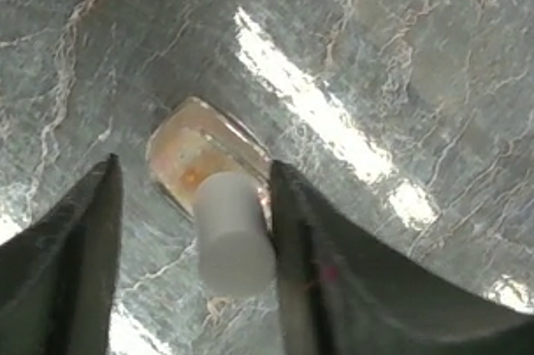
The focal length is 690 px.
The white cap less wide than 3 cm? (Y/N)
Y.
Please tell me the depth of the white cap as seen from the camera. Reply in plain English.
From where the picture was taken, the white cap is about 13.3 cm away.
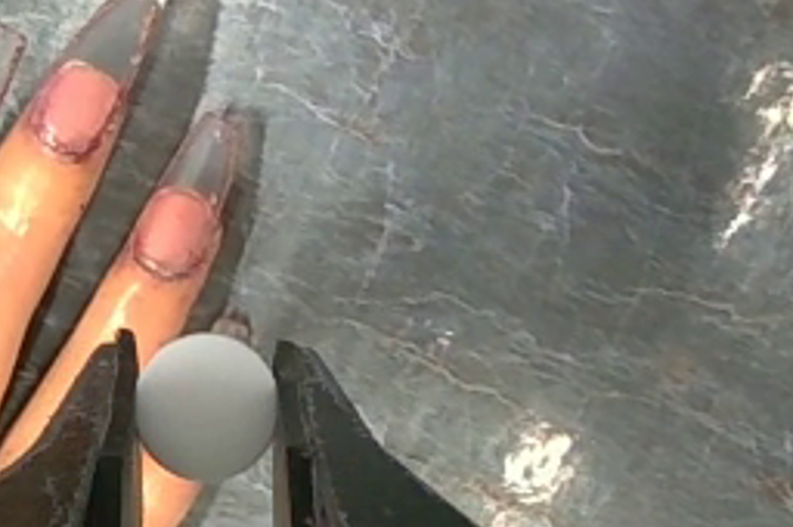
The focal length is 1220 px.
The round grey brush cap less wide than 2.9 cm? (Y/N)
Y.
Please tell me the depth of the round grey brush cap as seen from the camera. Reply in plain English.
From where the picture was taken, the round grey brush cap is about 12.7 cm away.
